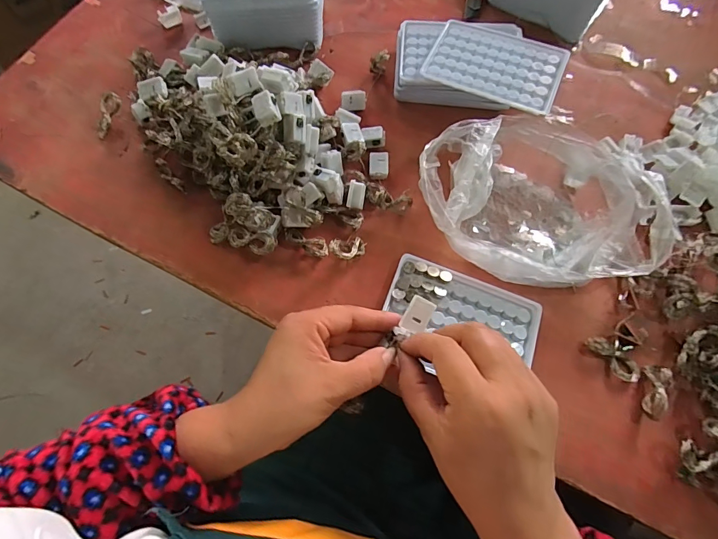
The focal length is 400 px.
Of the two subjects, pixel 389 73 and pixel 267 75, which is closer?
pixel 267 75

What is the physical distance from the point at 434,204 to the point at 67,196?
0.369 m

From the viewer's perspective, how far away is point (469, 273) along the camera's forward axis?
390 millimetres

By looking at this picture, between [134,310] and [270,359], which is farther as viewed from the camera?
[134,310]

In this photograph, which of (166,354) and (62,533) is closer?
(62,533)

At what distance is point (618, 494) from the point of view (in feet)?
1.105

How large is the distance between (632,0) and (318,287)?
1.853ft

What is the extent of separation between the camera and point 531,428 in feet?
0.798

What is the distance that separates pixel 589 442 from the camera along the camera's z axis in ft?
1.137

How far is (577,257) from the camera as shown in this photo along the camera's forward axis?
378mm

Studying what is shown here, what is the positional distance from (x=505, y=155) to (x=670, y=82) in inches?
9.46

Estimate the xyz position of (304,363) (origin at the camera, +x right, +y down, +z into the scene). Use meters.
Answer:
(-0.037, 0.061, 0.264)

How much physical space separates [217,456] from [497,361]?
180 mm

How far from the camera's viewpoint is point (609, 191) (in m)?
0.401

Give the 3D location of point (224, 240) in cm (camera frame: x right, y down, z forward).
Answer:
(-13.0, -2.9, 37.3)

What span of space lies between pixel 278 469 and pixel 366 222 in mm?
249

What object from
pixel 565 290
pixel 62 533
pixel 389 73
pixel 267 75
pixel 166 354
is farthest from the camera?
pixel 166 354

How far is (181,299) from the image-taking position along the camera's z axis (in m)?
0.884

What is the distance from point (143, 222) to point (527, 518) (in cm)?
38.4

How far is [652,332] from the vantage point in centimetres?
39.0

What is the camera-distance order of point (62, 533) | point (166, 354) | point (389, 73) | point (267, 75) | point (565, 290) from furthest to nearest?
point (166, 354) > point (389, 73) > point (565, 290) > point (267, 75) > point (62, 533)

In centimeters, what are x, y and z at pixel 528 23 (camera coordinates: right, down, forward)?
(21.3, -31.3, 50.3)

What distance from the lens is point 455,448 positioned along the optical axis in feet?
0.800
